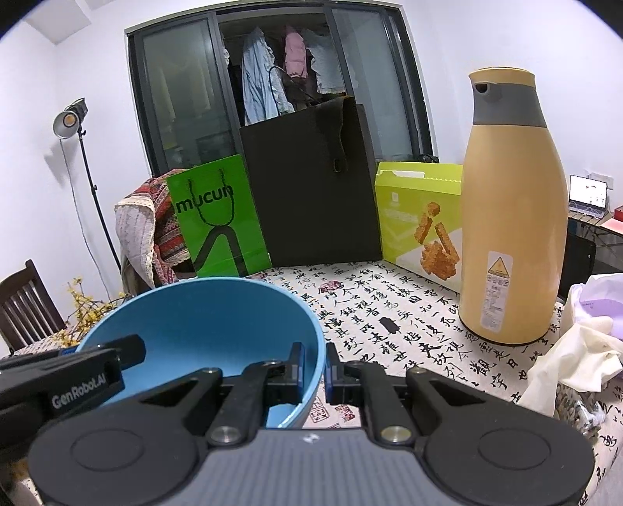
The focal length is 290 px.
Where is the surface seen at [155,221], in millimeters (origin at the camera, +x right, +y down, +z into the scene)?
(-602, -230, 981)

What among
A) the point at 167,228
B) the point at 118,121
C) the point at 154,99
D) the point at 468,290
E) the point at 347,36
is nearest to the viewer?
the point at 468,290

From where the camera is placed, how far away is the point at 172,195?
54.0 cm

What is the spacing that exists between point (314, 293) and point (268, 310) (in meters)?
0.339

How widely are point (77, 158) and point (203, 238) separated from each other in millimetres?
1562

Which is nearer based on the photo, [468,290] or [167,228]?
[468,290]

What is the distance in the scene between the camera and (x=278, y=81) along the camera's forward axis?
7.188 feet

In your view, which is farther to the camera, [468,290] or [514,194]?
[468,290]

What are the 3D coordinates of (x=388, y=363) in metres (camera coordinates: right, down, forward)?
(0.088, 0.097, 0.323)

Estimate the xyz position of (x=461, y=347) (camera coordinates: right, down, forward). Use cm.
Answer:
(18.2, 8.1, 31.3)

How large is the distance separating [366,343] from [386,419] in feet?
1.026

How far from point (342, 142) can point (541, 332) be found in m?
0.451

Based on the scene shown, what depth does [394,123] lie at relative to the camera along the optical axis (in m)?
2.258

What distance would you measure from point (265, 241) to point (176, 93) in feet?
5.876

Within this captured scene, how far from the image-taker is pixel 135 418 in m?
0.054

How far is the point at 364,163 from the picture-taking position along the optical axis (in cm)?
49.9

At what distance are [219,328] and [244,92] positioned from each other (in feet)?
9.100

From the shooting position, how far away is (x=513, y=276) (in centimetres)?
25.4

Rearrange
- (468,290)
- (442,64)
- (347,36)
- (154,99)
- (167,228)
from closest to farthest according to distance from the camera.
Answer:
1. (468,290)
2. (167,228)
3. (154,99)
4. (347,36)
5. (442,64)

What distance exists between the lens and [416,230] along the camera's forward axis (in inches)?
17.85

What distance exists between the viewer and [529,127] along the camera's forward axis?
19.3 centimetres

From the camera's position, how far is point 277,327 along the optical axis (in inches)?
7.04

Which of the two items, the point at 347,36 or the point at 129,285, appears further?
the point at 347,36
